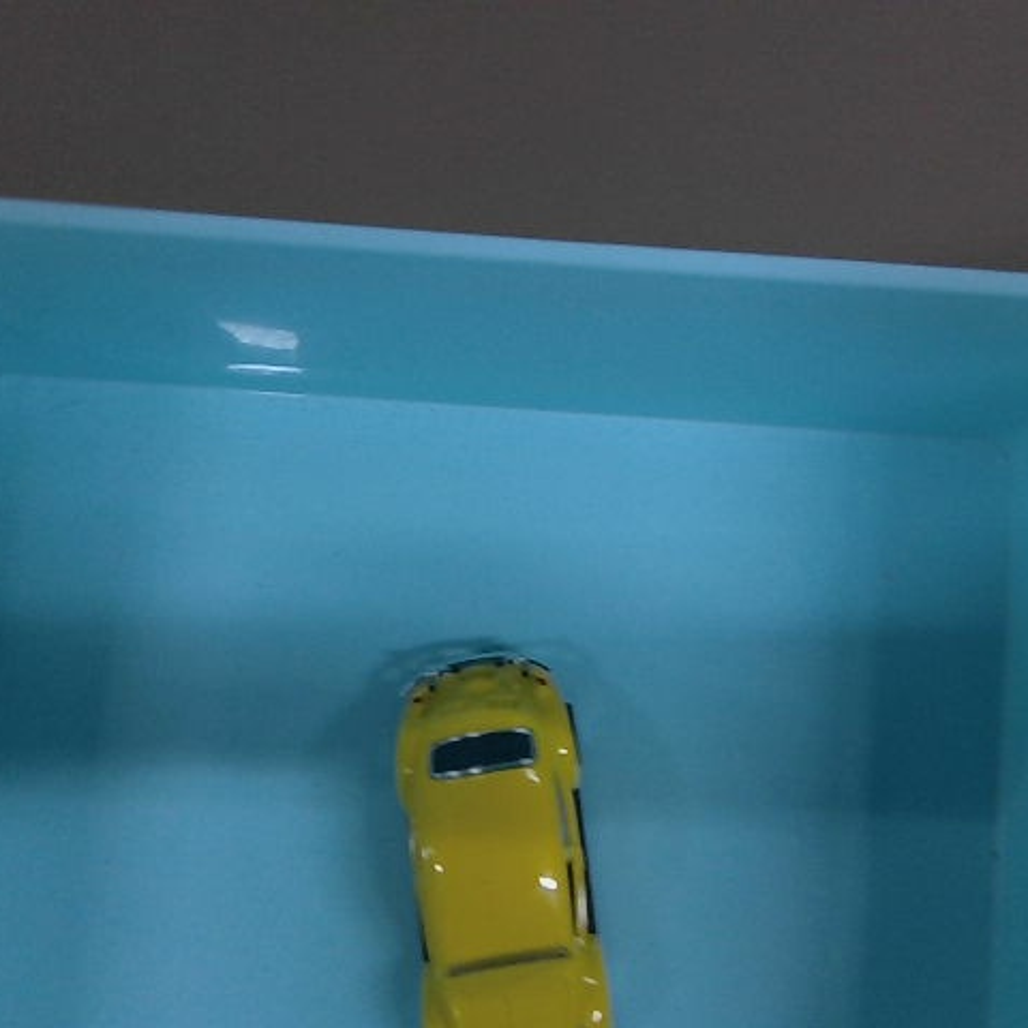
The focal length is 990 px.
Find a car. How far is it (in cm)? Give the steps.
Position in the image: (489, 765)
Endpoints: (411, 856), (584, 836)
Span in pixels = √((584 − 411)² + (856 − 836)²) = 174 px
True span ≈ 4.2 cm
Depth = focal length × true span ÷ span in pixels = 990 × 4.2 ÷ 174 = 23.9 cm
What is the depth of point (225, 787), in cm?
27.1
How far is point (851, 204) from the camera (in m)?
0.294
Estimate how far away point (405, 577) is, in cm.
27.8
